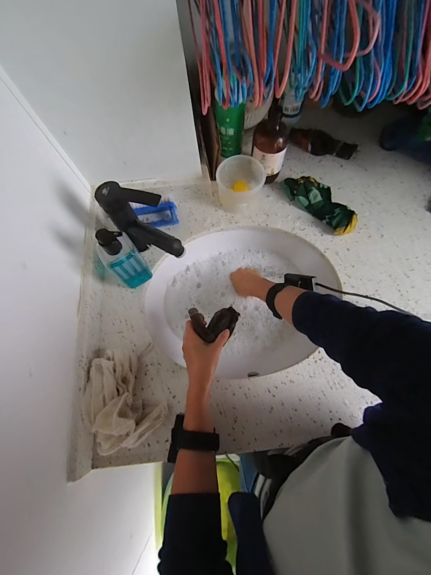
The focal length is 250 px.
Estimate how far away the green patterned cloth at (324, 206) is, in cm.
54.8
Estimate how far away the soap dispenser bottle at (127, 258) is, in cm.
46.4
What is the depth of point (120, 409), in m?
0.399
